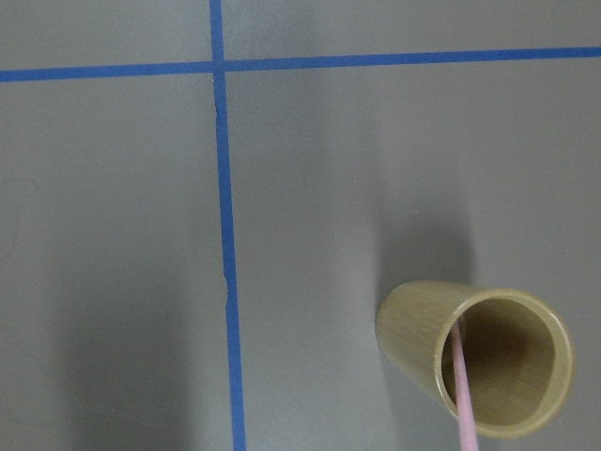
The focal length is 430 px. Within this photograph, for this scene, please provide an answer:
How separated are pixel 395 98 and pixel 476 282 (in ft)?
0.572

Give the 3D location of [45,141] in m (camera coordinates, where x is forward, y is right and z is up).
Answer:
(0.357, -0.211, 0.068)

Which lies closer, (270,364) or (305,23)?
(270,364)

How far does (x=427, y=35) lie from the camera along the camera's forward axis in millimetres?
391

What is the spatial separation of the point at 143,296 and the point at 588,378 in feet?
1.252

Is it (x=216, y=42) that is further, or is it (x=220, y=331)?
(x=216, y=42)

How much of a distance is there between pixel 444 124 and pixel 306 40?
0.142 meters

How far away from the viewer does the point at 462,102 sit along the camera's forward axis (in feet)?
1.268

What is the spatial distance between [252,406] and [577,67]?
41.7 cm

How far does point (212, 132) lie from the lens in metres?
0.368

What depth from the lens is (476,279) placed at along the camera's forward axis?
14.64 inches

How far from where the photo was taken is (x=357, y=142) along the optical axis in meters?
0.376

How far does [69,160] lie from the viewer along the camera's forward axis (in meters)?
0.357

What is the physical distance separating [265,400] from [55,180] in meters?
0.247

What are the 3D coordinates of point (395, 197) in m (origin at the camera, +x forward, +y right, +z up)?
(0.374, 0.081, 0.023)

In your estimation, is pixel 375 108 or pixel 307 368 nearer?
pixel 307 368

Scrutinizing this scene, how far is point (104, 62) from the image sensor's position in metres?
0.367

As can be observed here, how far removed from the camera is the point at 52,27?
36.7cm

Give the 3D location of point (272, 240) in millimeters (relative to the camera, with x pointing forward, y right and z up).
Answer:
(363, -24, -13)

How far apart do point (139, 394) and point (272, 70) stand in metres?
0.289

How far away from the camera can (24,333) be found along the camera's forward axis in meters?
0.342
